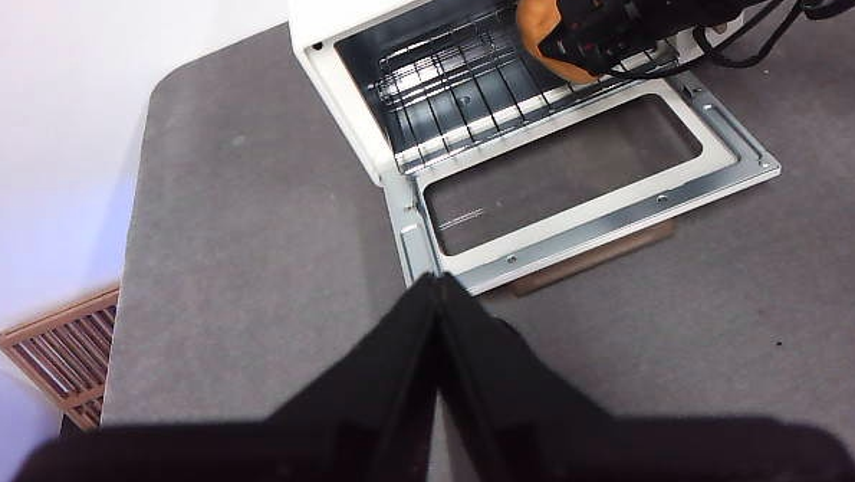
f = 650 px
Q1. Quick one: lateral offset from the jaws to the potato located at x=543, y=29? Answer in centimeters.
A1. right by 8.6 centimeters

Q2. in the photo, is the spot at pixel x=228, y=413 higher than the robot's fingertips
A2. no

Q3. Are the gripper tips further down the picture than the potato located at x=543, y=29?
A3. yes

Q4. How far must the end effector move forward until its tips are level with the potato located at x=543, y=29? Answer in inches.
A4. roughly 16.8 inches

